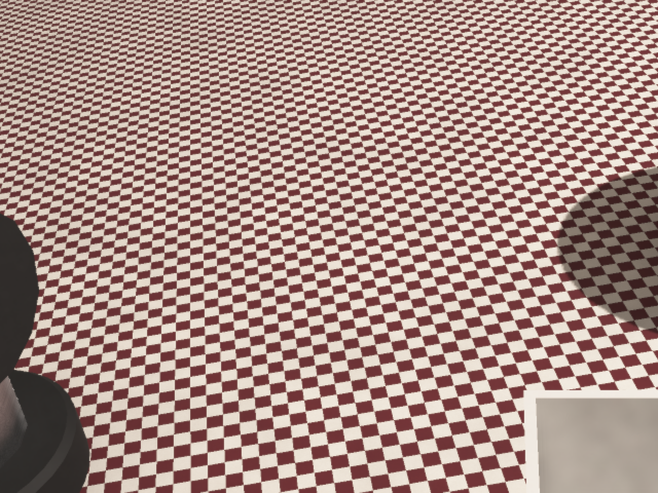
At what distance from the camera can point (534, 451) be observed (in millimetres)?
361

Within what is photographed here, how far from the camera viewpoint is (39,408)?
0.55 metres

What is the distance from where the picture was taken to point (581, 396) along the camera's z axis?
380mm

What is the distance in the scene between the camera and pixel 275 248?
27.83 inches

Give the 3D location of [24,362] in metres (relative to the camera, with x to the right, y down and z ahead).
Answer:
(-0.193, 0.073, 0.638)

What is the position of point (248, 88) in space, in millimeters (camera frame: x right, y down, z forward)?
(-74, -145, 929)

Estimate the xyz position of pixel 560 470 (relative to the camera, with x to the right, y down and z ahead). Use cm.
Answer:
(9.2, 8.9, 40.3)

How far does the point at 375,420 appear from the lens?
1.818 feet

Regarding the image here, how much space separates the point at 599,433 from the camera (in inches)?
15.32

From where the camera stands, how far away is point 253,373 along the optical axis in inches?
23.62

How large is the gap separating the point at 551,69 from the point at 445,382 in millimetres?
403

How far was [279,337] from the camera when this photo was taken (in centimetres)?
62.5

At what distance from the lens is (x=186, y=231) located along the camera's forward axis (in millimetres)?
740
